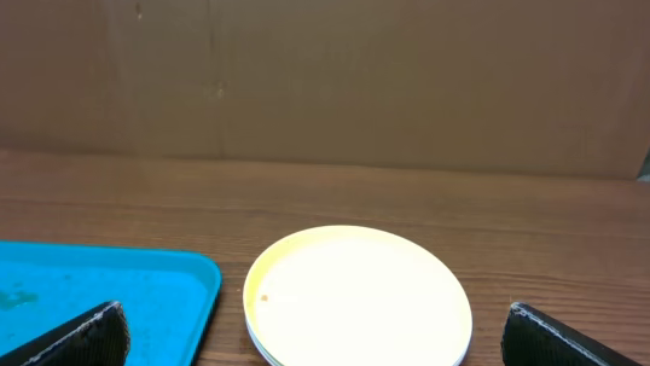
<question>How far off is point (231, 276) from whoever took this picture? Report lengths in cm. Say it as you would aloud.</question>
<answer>thirty-eight centimetres</answer>
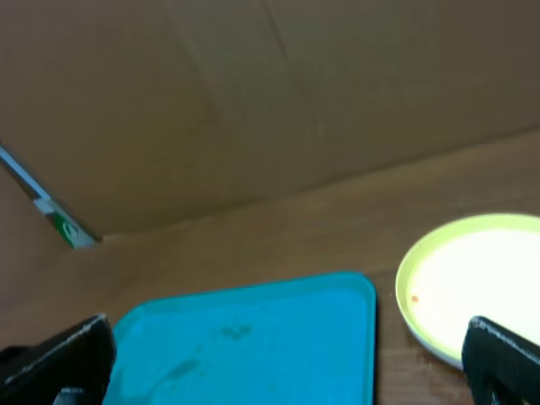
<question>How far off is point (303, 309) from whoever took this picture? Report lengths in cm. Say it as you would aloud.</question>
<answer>forty-five centimetres</answer>
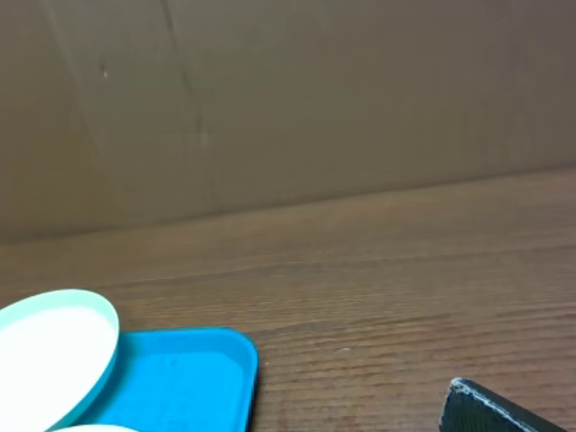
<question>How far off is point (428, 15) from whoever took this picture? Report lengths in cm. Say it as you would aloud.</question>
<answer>fifty centimetres</answer>
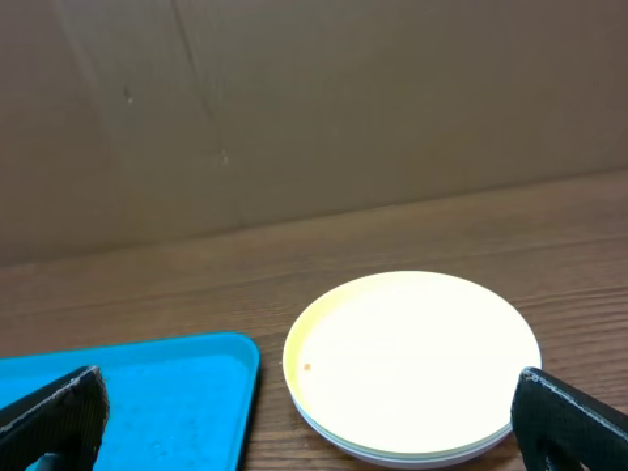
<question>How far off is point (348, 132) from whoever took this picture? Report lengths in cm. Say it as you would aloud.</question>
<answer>fifty-seven centimetres</answer>
